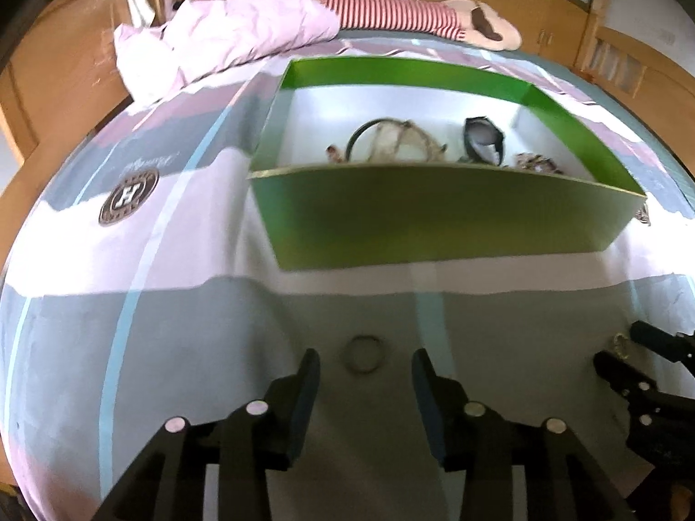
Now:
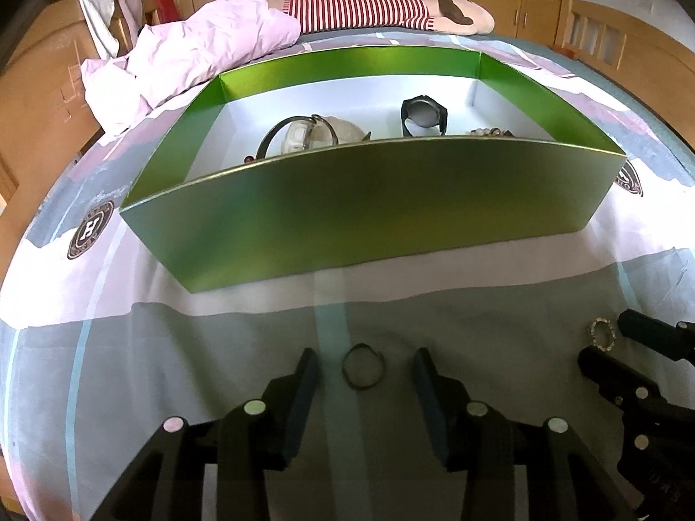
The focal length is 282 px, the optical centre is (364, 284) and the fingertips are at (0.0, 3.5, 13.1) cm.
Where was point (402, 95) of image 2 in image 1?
[456, 110]
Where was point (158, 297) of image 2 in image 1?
[244, 271]
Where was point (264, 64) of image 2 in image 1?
[330, 60]
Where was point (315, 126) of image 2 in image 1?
[407, 132]
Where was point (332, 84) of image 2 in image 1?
[396, 90]
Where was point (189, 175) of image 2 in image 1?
[282, 155]
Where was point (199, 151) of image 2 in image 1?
[284, 135]
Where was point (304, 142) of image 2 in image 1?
[395, 144]
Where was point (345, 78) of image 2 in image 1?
[407, 87]
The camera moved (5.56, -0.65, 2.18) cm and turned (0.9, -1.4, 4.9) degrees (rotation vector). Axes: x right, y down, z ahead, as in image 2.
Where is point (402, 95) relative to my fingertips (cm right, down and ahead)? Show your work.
Same point in image 1: (456, 110)
Lens distortion: too large to triangulate
Depth ≈ 24.1 cm
Right of the camera ≈ 3.9 cm
Down from the camera ≈ -19.5 cm
From the fingertips = (right, down, depth) - fingertips = (3.9, -19.5, 24.1) - (0.0, 3.5, 13.1) = (3.9, -23.0, 11.0) cm
Would closing now pinch that exact spot? no
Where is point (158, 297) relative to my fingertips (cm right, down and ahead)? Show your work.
Same point in image 1: (244, 271)
Lens distortion: too large to triangulate
Depth ≈ 13.4 cm
Right of the camera ≈ -12.2 cm
Down from the camera ≈ 0.8 cm
From the fingertips = (right, down, depth) - fingertips = (-12.2, 0.8, 13.4) - (0.0, 3.5, 13.1) = (-12.2, -2.7, 0.3) cm
Would closing now pinch that exact spot? no
